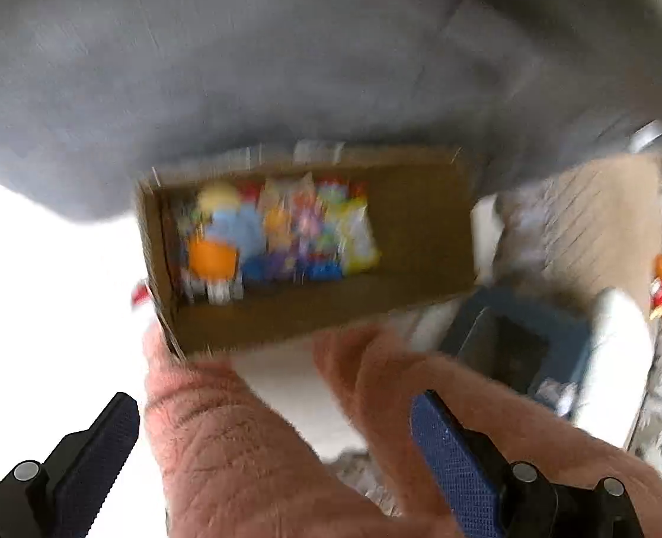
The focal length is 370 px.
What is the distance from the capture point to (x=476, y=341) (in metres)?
0.79

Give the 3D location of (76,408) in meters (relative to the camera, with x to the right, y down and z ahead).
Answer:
(-0.543, 0.296, 0.603)

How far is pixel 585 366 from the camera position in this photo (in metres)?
0.57

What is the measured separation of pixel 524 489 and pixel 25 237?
0.81m

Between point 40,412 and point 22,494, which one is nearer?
point 22,494

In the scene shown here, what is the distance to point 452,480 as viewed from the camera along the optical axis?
0.291 ft

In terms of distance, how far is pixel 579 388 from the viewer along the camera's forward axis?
1.869 ft

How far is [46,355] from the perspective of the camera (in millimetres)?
575

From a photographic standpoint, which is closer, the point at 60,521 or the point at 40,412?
the point at 60,521

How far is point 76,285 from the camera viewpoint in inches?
23.20

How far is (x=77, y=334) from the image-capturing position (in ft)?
1.97

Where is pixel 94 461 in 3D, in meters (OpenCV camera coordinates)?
(-0.059, 0.048, 0.068)

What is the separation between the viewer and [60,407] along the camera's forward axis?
589 mm

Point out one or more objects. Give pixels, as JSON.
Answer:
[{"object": "grey sofa", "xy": [156, 63]}, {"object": "dark blue square container", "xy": [518, 348]}, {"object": "open cardboard box", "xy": [423, 223]}]

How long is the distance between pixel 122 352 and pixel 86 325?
0.316 ft

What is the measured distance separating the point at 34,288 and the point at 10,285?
0.06 meters

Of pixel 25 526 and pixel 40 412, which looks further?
pixel 40 412

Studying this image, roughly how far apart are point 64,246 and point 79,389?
307 mm
